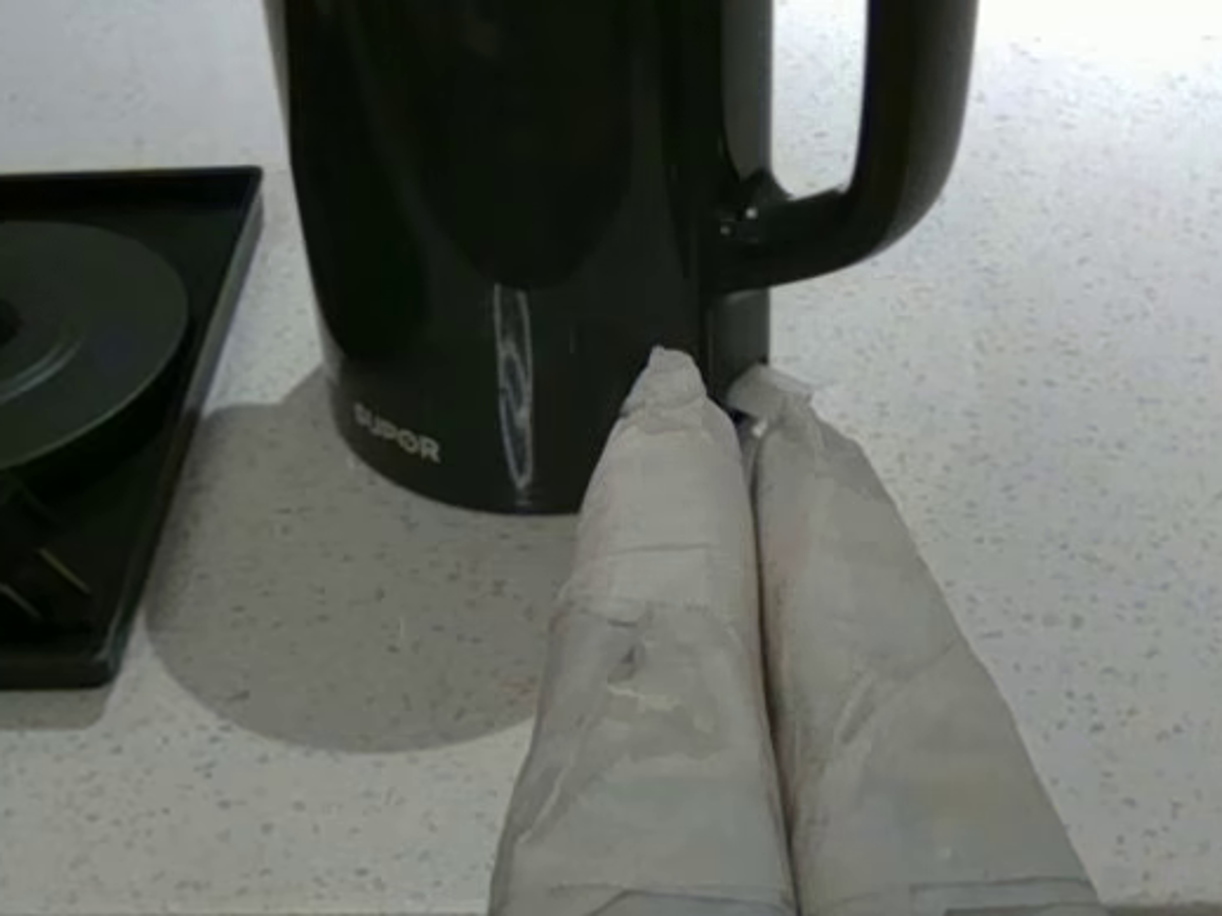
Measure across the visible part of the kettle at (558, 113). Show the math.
Real span ≈ 16.3 cm
Opposite edges: (286, 113), (959, 113)
Apparent span = 959 - 286 = 673 px
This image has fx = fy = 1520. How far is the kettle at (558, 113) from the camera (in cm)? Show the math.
Depth = focal length * real span / apparent span = 1520 * 16.3 / 673 = 36.8 cm
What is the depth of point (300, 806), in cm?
36.2
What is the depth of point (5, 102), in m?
0.604
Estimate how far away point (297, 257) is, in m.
0.518
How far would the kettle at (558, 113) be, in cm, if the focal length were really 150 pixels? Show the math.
Depth = focal length * real span / apparent span = 150 * 16.3 / 673 = 3.6 cm
